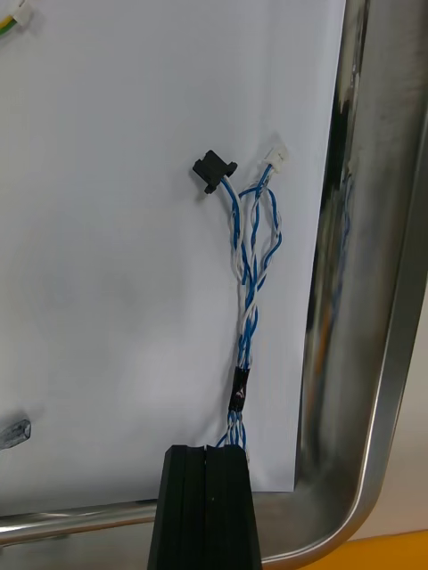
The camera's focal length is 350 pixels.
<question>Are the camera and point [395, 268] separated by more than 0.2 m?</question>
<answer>No.</answer>
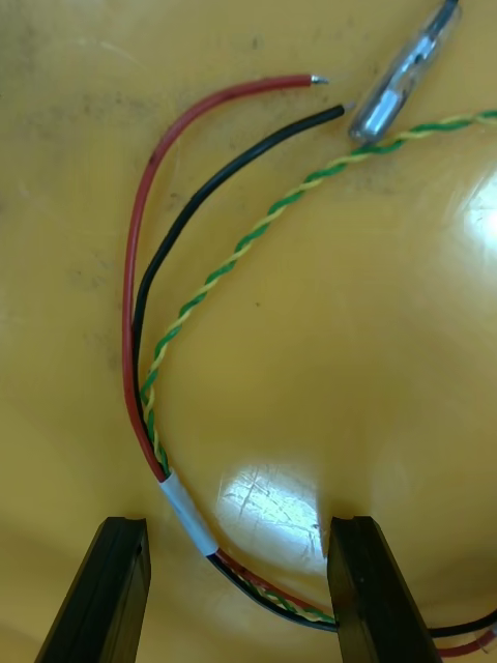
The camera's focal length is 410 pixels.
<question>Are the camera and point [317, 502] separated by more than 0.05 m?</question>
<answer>Yes.</answer>
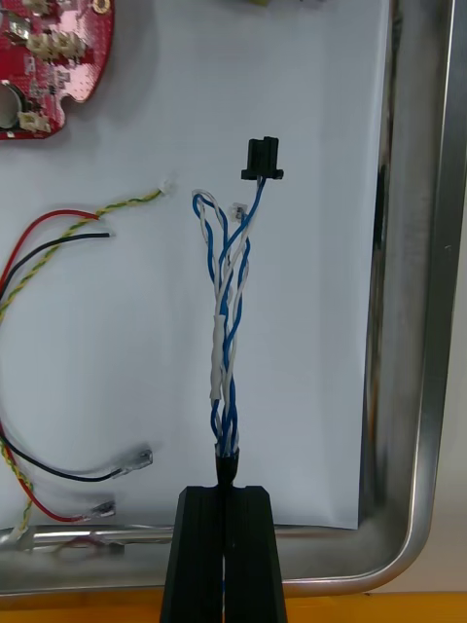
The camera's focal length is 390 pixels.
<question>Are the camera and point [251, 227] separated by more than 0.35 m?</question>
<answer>No.</answer>
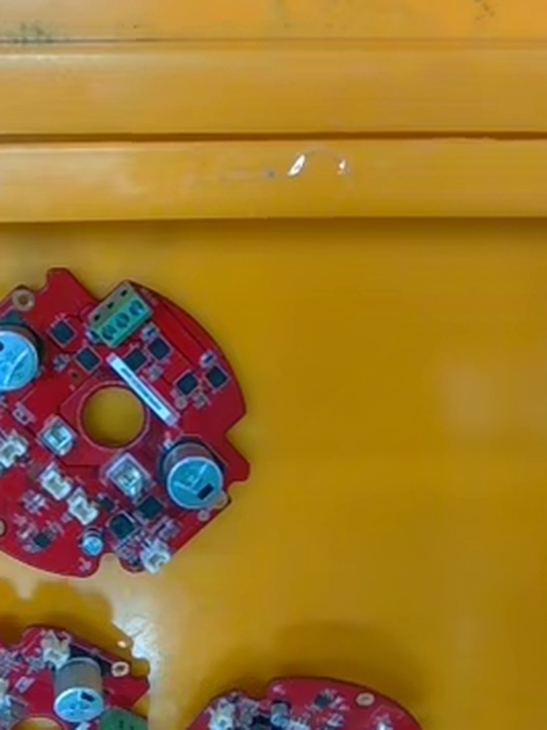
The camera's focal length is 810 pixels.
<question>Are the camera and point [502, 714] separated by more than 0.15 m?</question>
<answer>Yes.</answer>
